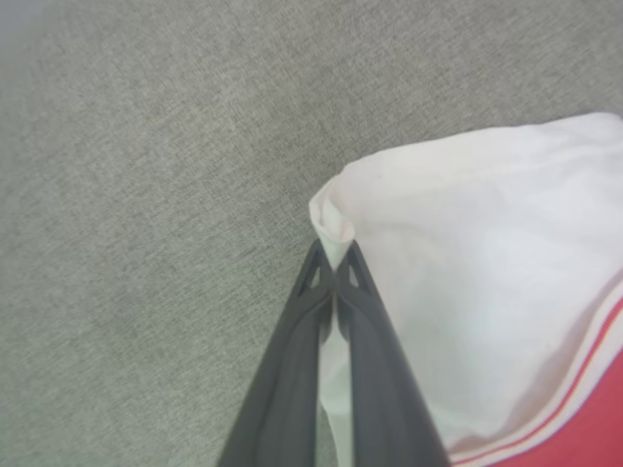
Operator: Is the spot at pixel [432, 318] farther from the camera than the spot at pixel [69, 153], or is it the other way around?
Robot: the spot at pixel [69, 153]
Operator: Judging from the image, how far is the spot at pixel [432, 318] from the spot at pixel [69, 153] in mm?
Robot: 165 mm
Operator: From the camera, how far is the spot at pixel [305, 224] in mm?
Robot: 124 mm
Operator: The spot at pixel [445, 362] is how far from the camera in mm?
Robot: 114 mm
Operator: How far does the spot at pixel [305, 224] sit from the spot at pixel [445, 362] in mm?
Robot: 74 mm
